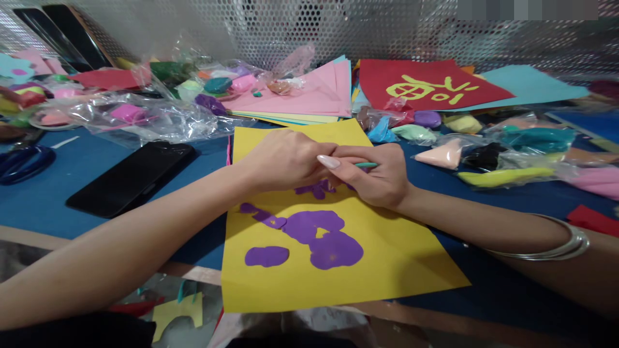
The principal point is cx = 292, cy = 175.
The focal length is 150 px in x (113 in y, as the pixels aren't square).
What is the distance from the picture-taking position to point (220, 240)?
6.18 inches

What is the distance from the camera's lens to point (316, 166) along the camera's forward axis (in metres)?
0.132

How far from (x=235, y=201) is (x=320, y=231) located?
0.313 ft

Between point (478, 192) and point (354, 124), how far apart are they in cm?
20.5

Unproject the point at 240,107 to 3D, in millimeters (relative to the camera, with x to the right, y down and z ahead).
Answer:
(-108, -189, 322)

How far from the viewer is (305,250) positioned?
5.87 inches

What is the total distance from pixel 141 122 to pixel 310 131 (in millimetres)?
277

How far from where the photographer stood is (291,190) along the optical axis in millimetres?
196

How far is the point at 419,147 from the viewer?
24.7 cm

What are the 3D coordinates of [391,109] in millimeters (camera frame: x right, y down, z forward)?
(173, -152, 266)

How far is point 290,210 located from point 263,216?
0.032 meters

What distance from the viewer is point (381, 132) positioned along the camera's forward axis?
0.798 ft

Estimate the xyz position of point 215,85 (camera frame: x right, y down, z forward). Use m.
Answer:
(-0.165, -0.257, 0.331)

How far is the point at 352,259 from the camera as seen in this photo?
0.470 ft

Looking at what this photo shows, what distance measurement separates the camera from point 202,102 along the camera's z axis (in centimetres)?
26.1

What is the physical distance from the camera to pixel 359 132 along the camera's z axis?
24.8 cm

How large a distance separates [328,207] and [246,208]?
0.095 m

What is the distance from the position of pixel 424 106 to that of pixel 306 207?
0.334m
